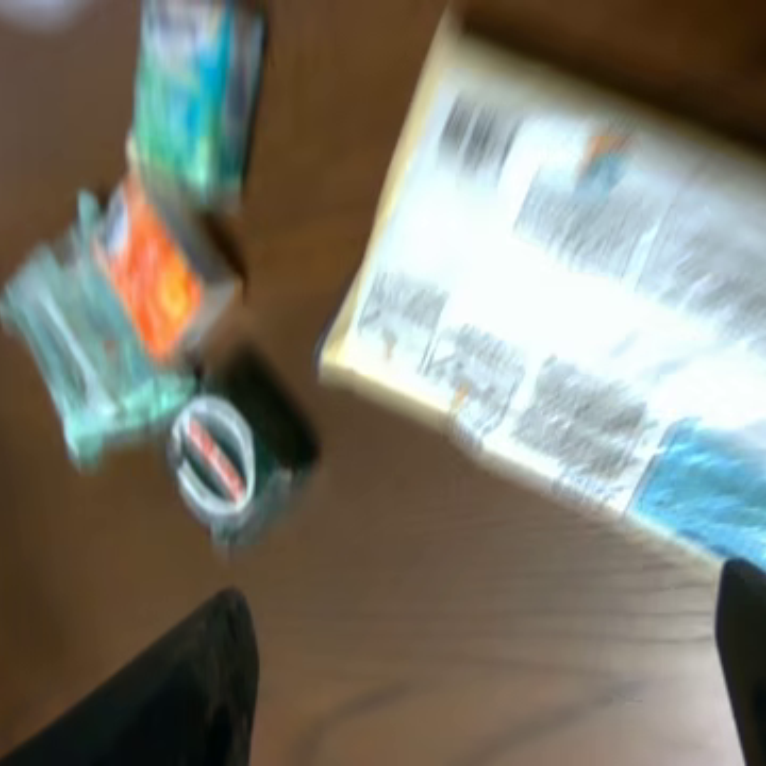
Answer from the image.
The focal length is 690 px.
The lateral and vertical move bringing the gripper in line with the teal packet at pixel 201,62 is 11.2 cm left and 7.3 cm up.
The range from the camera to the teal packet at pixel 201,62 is 28.6 cm.
